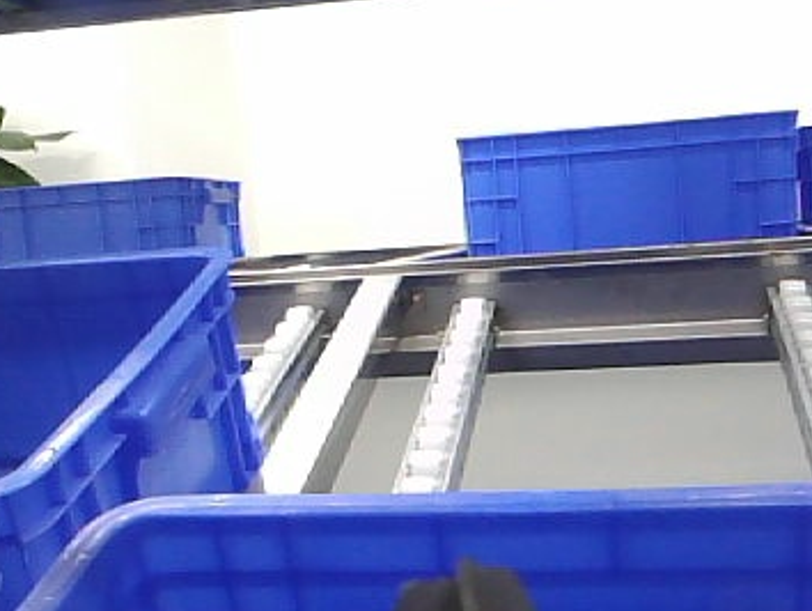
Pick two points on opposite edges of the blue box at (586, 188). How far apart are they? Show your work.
Physical size ≈ 42.0 cm
Opposite edges: (465, 198), (795, 173)
Size in pixels = √((795 - 465)² + (198 - 173)²) = 331 px
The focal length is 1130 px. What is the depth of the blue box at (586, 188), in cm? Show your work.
Distance = focal length · physical size / size in pixels = 1130 · 42.0 / 331 = 143.4 cm
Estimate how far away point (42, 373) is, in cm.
83.6
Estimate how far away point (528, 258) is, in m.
1.136
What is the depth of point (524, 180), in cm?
148.3
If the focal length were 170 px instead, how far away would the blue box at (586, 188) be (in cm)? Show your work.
Distance = focal length · physical size / size in pixels = 170 · 42.0 / 331 = 21.6 cm
